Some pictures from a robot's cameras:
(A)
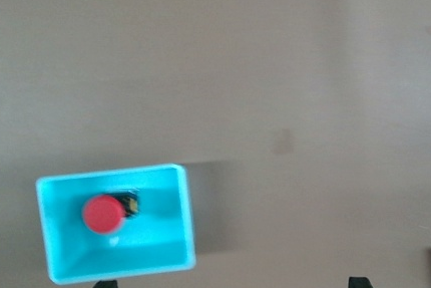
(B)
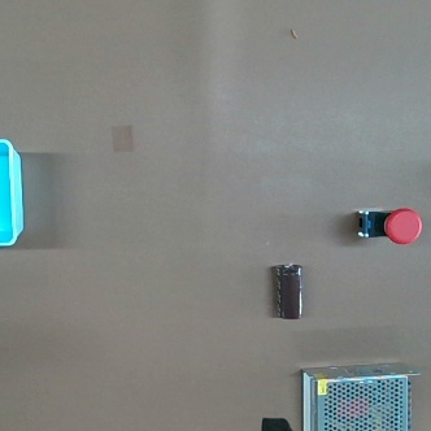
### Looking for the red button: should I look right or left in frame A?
left

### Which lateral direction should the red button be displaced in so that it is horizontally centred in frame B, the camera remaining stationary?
left

